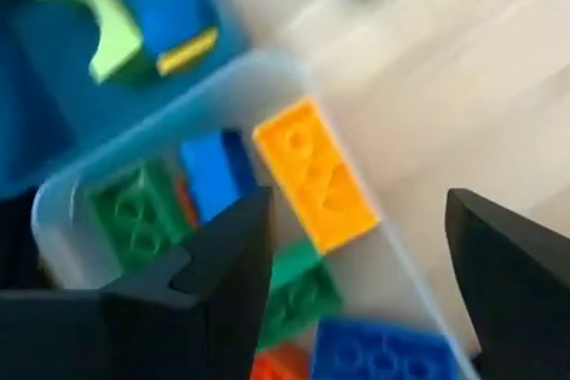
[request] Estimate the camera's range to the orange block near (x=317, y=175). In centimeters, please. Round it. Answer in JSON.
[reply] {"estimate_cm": 20}
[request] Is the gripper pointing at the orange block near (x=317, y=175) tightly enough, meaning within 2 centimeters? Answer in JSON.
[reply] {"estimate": false}
